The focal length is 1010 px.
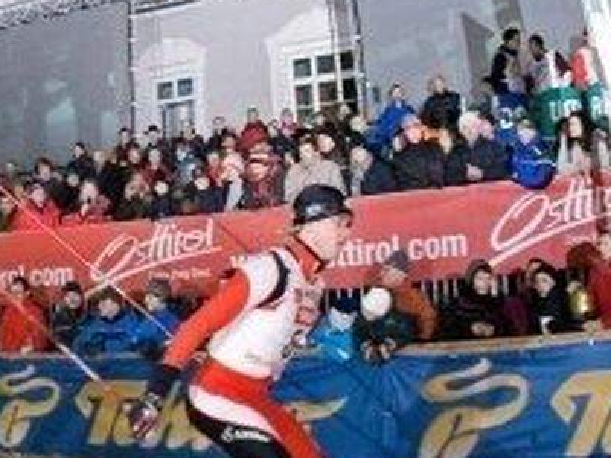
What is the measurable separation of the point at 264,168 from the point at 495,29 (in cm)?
820

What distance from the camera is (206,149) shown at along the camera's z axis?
1664 centimetres

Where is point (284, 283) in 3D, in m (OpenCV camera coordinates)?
(-0.13, 0.29, 5.50)

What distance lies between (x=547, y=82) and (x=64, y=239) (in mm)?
8200

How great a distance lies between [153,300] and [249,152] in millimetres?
3034

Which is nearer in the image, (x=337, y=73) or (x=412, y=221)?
(x=412, y=221)

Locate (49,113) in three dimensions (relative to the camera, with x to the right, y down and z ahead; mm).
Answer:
(-5909, -2685, 22786)

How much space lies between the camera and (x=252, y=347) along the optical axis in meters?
5.56

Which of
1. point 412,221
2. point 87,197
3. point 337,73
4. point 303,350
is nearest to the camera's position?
point 303,350

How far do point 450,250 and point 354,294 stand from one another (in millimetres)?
1311

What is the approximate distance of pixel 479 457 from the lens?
398 inches

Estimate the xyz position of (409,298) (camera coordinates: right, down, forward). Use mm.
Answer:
(1076, 758, 11565)

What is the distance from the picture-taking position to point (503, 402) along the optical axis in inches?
397

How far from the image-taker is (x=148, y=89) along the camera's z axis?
24564mm

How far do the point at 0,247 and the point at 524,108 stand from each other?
823 centimetres

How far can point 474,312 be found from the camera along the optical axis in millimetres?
11466

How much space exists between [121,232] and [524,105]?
6251 mm

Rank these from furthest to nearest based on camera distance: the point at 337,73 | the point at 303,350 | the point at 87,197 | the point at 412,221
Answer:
the point at 337,73
the point at 87,197
the point at 412,221
the point at 303,350

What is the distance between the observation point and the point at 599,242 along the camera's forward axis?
11932 mm

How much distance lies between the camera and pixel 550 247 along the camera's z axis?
12.5 m

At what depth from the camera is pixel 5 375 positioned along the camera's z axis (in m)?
12.6

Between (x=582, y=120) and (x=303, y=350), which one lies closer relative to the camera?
(x=303, y=350)
